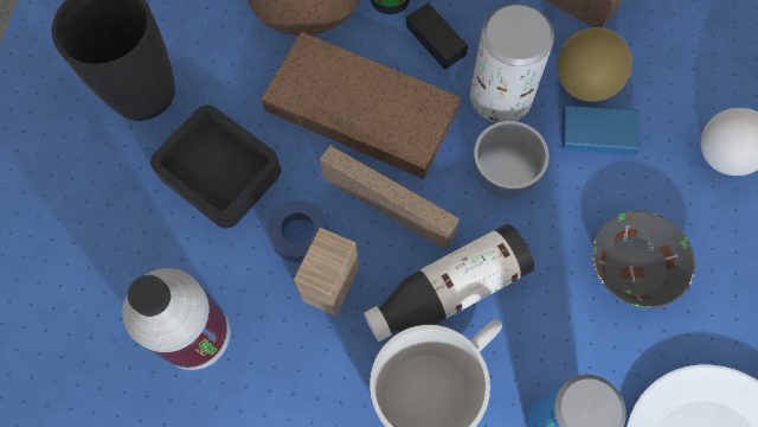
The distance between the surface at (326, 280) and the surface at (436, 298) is 10.2 cm.
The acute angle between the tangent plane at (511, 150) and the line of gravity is 89 deg.
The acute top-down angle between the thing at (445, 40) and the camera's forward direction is 34 deg.
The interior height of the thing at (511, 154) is 3.4 cm.
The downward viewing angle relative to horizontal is 69 deg.
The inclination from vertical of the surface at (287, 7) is 1 deg.
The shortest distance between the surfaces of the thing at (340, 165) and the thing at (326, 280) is 6.1 cm.
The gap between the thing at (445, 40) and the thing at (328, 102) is 3.7 cm.
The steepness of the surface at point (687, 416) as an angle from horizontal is 0 deg.
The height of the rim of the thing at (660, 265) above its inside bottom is 2.5 cm.
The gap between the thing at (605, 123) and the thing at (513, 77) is 3.3 cm.
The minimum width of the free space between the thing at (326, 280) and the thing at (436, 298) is 2.6 cm.
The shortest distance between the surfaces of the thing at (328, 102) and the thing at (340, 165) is 2.5 cm.
